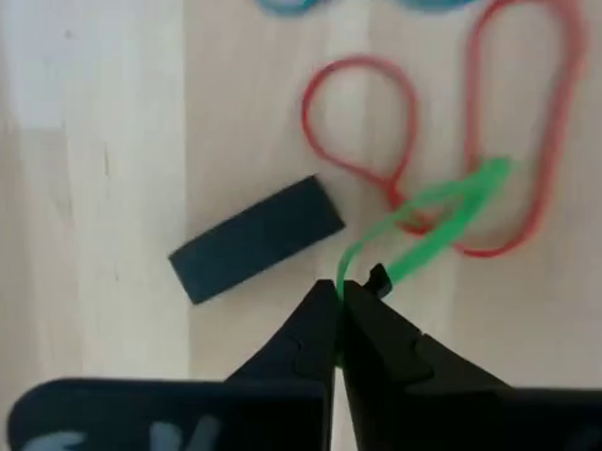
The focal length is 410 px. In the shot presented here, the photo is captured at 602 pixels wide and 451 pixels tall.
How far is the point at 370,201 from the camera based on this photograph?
0.426 feet

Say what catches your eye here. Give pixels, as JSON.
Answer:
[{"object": "tangled red band", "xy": [509, 125]}, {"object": "green rubber band", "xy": [459, 221]}]

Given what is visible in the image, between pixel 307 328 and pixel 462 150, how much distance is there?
7.9 cm

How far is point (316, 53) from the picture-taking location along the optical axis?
0.125 m

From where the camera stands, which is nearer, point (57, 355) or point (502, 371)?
point (502, 371)

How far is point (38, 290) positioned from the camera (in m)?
0.154

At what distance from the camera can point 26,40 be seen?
0.138 m

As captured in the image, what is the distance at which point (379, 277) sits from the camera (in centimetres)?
12.6

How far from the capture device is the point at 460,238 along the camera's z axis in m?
0.128

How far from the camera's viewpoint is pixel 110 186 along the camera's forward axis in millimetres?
142

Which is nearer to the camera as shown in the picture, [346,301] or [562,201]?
[346,301]

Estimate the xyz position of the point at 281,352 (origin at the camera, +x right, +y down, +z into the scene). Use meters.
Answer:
(-0.003, 0.021, 0.066)

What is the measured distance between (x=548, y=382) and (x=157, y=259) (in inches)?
5.41

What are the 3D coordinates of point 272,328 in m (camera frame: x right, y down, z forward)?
(-0.010, 0.036, 0.142)

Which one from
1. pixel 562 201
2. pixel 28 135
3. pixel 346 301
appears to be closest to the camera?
pixel 346 301

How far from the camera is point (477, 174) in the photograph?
12.4 centimetres

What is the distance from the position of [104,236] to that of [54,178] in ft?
0.092
